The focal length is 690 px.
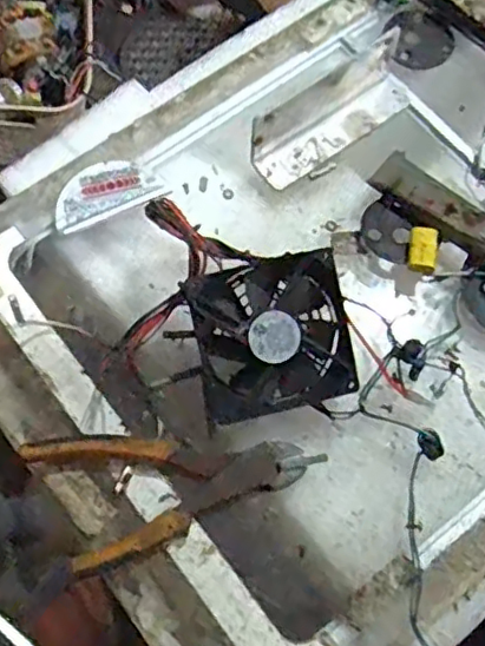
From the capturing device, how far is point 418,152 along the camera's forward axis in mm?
523

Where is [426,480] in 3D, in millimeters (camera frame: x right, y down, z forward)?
(117, 101, 437)

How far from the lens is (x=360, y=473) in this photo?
0.443m

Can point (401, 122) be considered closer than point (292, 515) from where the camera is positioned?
No

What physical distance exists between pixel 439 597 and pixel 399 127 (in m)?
0.335

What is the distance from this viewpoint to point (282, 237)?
0.505 m

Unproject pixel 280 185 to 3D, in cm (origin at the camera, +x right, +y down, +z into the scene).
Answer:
(2.8, -10.2, 51.6)

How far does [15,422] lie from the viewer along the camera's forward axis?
1.474 feet

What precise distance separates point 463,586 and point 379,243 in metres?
0.234

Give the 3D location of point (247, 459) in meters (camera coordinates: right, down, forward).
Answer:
(0.003, 0.086, 0.430)

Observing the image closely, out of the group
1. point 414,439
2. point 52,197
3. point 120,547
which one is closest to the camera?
point 120,547

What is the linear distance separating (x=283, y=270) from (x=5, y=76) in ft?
1.772

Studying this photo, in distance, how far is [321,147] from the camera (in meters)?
0.526

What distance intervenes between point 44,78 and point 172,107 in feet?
1.020

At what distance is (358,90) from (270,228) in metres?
0.136

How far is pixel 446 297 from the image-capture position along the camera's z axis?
483 mm

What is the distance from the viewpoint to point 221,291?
1.438ft

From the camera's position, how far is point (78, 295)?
483 mm

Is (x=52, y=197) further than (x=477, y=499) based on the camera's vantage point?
Yes

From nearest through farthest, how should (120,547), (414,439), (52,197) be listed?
(120,547)
(414,439)
(52,197)

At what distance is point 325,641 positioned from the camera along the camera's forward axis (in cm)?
40.4

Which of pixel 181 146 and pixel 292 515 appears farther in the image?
pixel 181 146

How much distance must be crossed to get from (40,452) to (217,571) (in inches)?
5.17
